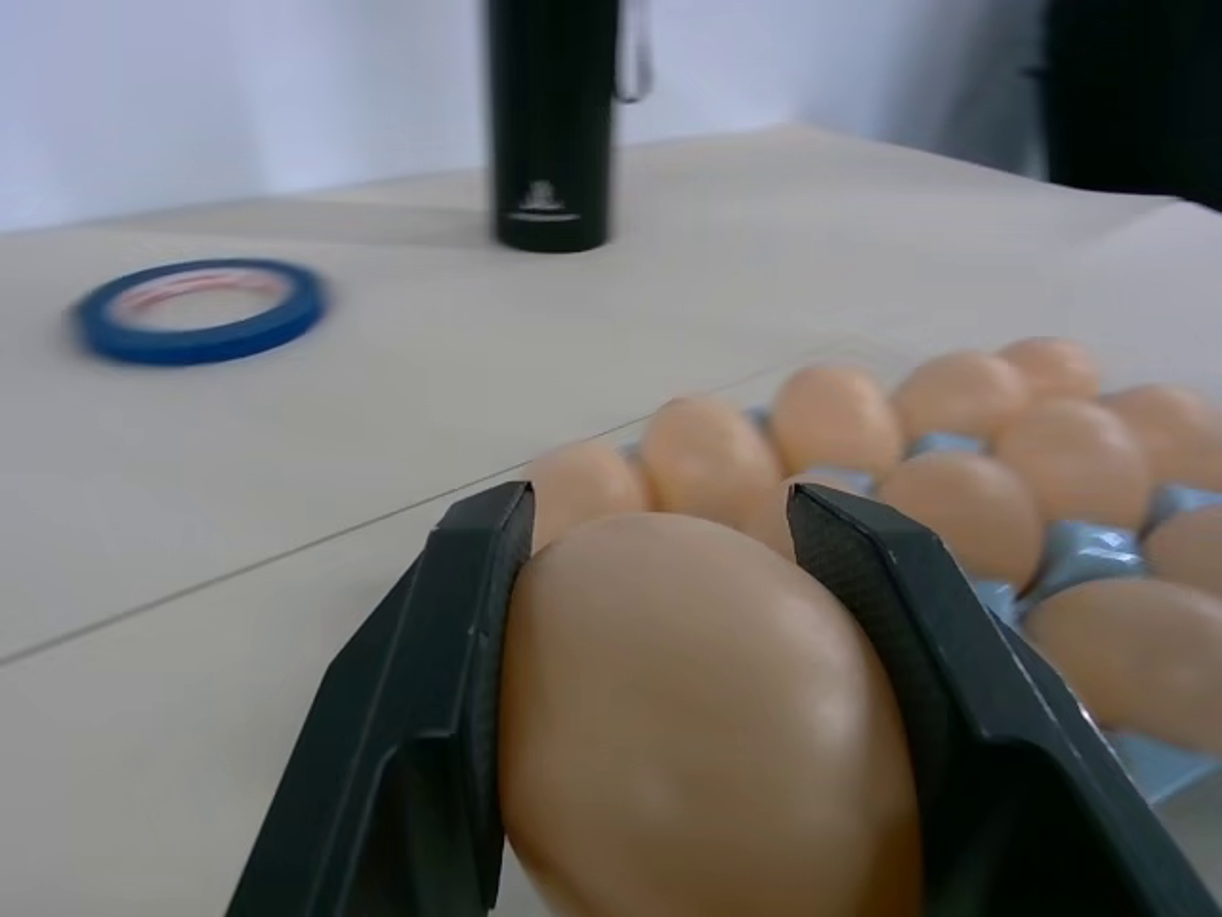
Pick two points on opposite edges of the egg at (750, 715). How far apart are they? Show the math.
Real size ~ 3.6 cm
Endpoints: (503, 715), (896, 715)
Apparent size = 896 - 503 = 393 px
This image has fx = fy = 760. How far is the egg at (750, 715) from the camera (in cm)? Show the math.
Distance from the camera = focal length * real size / apparent size = 760 * 3.6 / 393 = 7.0 cm
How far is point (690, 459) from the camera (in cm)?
20.0
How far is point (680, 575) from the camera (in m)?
0.077
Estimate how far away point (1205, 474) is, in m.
0.206
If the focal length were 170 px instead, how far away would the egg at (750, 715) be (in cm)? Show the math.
Distance from the camera = focal length * real size / apparent size = 170 * 3.6 / 393 = 1.6 cm
